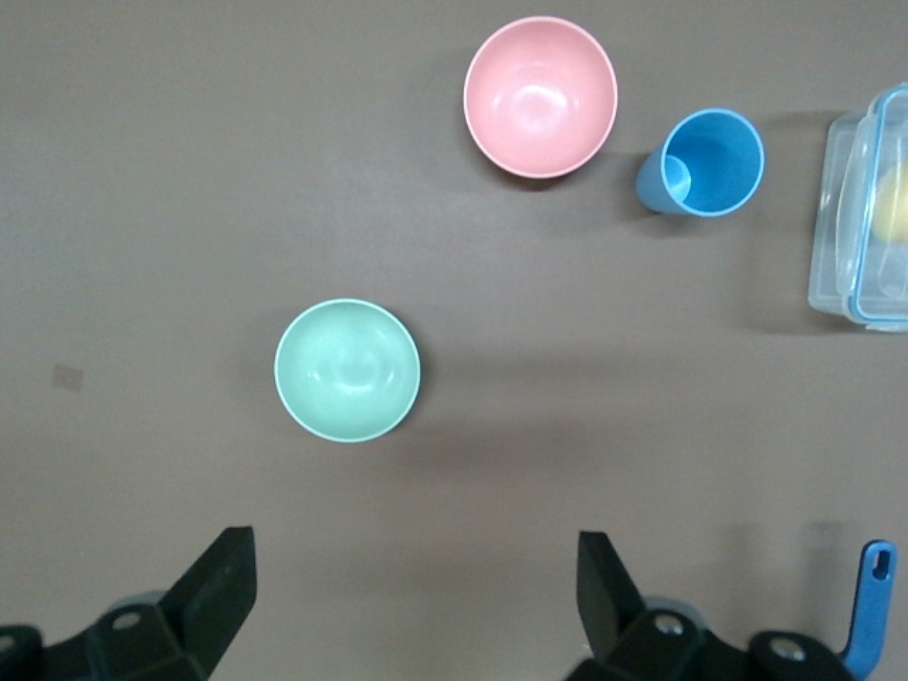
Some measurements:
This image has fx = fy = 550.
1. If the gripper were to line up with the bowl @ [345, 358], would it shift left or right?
Left, as far as I can tell.
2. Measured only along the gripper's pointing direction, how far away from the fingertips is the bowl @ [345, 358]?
I'd say 15.3 inches.
